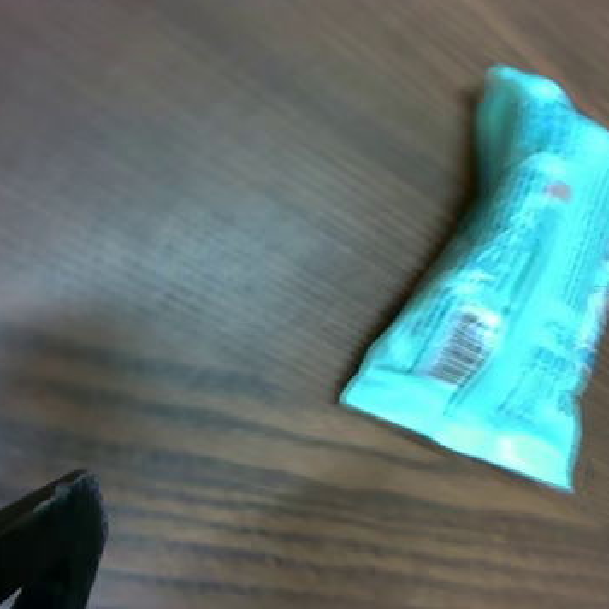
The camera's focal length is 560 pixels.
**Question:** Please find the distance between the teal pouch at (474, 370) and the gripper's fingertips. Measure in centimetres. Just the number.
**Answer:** 8.3

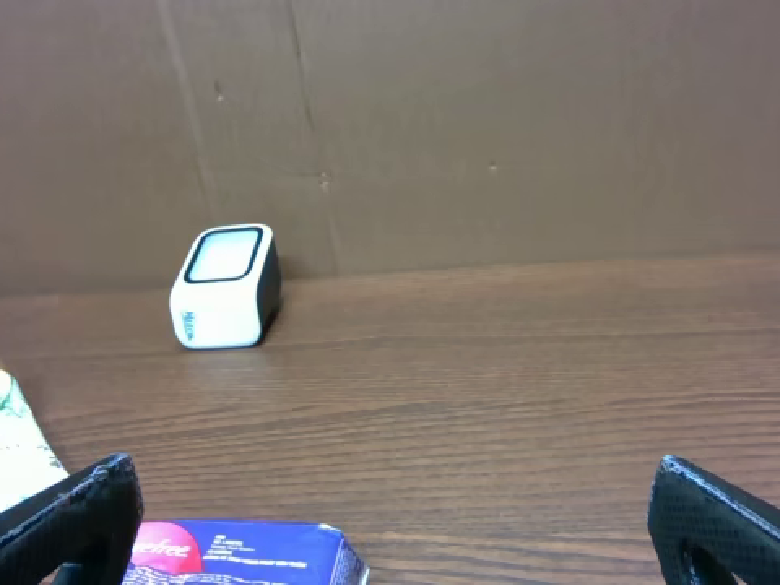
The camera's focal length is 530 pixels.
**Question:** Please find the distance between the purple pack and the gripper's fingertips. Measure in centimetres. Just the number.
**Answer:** 18.7

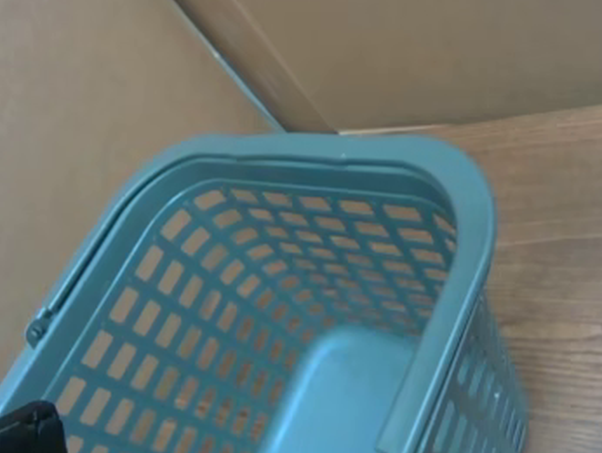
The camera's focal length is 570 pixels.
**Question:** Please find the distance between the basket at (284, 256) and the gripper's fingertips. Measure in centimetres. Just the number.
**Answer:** 39.7

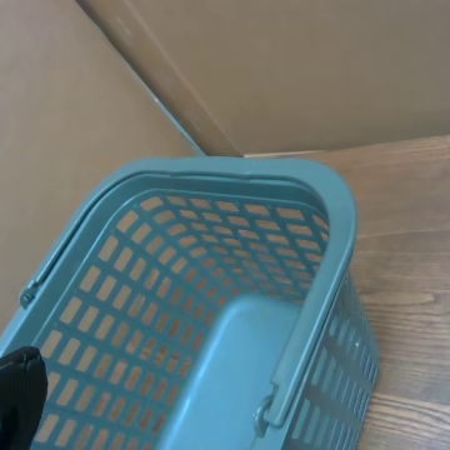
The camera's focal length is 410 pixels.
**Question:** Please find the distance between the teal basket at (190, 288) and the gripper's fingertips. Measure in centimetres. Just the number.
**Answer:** 43.9

